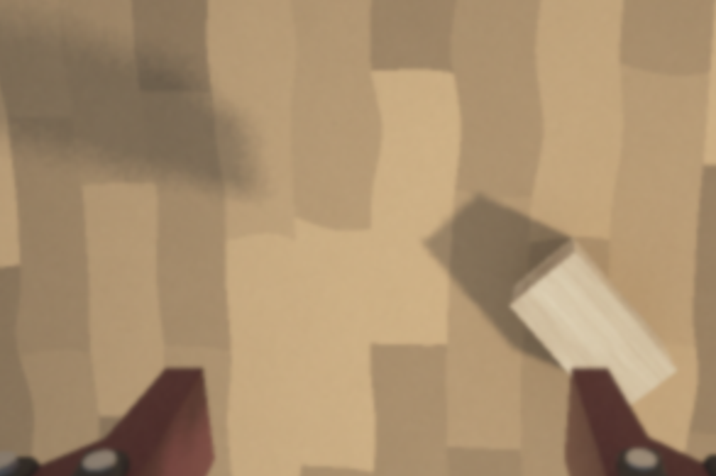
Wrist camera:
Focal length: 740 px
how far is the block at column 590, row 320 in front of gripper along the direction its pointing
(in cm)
6.7 centimetres
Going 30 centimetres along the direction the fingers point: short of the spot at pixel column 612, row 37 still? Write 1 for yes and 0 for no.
0
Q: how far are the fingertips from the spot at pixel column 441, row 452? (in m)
0.121 metres
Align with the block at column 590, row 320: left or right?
Right
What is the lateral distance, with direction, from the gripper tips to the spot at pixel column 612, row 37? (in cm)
Right 6.5 centimetres
